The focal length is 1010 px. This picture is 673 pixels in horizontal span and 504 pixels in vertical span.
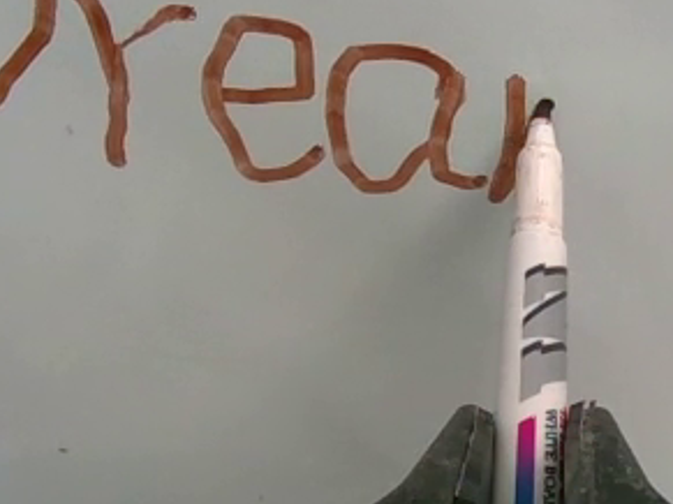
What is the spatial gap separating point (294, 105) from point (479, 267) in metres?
0.05

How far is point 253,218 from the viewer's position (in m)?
0.21

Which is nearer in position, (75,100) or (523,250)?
(523,250)

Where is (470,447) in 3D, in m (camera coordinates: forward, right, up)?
(0.125, 0.017, -0.025)

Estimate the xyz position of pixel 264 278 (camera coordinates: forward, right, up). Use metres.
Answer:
(0.216, -0.013, -0.006)

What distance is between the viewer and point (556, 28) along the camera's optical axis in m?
0.18

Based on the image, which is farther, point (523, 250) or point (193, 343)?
point (193, 343)

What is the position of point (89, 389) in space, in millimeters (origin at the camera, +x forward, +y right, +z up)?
(238, -52, -31)

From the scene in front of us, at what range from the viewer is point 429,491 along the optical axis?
10.9 cm

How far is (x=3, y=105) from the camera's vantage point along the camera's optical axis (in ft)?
0.66

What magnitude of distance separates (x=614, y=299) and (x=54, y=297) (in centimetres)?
11.6

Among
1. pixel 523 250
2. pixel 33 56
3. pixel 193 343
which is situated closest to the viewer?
pixel 523 250

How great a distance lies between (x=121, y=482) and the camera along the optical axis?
9.96 inches

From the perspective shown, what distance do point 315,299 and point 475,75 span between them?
6.1cm

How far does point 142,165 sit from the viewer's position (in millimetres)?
205

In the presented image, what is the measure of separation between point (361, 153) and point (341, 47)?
0.070 ft

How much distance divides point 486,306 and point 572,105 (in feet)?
0.16

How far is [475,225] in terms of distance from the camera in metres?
0.20

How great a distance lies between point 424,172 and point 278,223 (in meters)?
0.03

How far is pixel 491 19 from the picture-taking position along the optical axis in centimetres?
17.8

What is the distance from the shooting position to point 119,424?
24.3cm

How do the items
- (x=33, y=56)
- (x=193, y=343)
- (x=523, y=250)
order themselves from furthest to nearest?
(x=193, y=343), (x=33, y=56), (x=523, y=250)

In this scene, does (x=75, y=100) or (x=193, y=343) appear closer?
(x=75, y=100)
